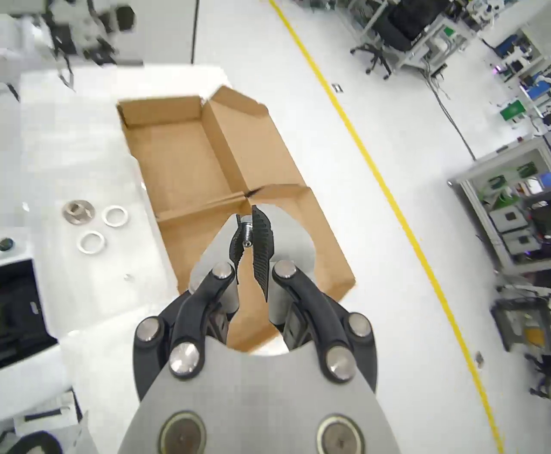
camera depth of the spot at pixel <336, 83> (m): 2.28
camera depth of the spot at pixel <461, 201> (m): 2.33
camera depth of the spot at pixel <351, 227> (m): 1.63
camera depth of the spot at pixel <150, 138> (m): 0.55
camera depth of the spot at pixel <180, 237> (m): 0.50
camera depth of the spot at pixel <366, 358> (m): 0.06
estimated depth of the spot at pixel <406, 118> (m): 2.55
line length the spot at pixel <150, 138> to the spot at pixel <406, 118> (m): 3.10
